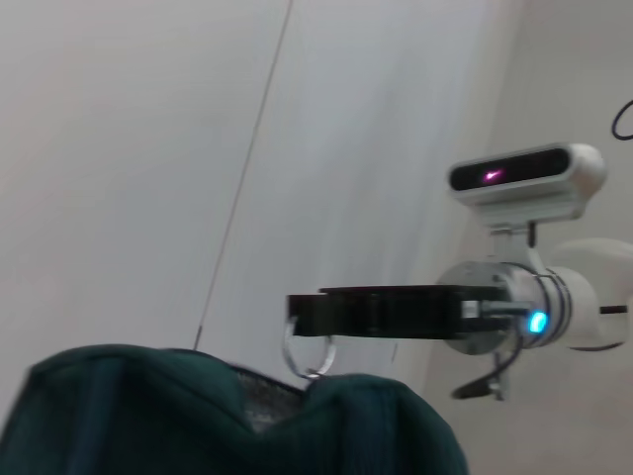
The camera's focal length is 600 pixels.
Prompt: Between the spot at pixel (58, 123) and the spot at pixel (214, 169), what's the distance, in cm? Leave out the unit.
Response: 18.4

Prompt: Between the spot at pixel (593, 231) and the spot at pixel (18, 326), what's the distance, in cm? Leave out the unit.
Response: 134.7

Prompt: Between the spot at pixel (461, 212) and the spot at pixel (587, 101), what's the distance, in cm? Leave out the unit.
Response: 41.8

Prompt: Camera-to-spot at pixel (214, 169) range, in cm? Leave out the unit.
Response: 59.7

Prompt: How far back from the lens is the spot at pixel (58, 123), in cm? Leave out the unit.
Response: 43.4

